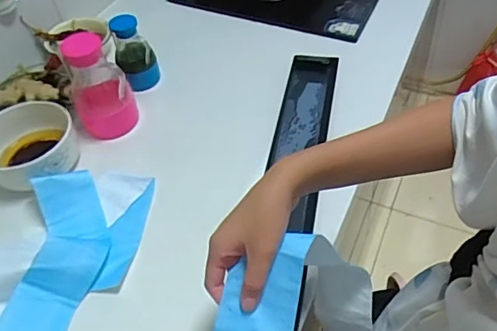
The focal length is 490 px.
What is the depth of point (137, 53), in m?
0.746
